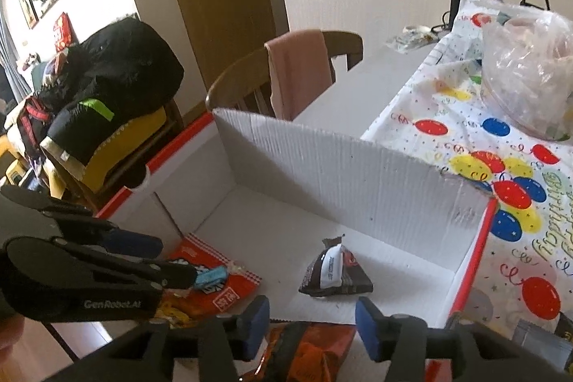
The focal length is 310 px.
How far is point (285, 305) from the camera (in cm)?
26.3
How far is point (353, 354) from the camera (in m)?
0.229
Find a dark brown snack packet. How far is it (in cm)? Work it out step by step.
Position in the image: (336, 272)
Endpoints: (331, 238), (336, 294)
Size in pixels = √((336 − 331)² + (294 − 238)²) = 56 px
Physical size ≈ 4.7 cm
Distance from the camera = focal length × physical size ÷ size in pixels = 310 × 4.7 ÷ 56 = 26.0 cm
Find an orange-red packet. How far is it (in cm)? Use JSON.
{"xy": [215, 300], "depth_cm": 24.7}
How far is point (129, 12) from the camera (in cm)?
116.2
